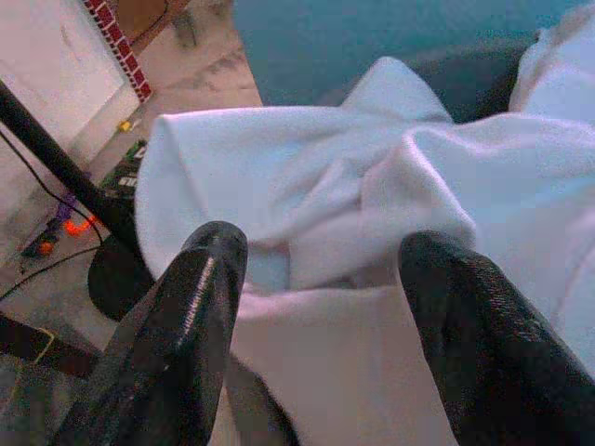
Distance (the spot at pixel <245, 252>, the spot at pixel <95, 252>) (inches): 40
the spot at pixel <455, 321> depth estimate (inches): 3
the spot at pixel <225, 208> depth from viewpoint (inches): 6
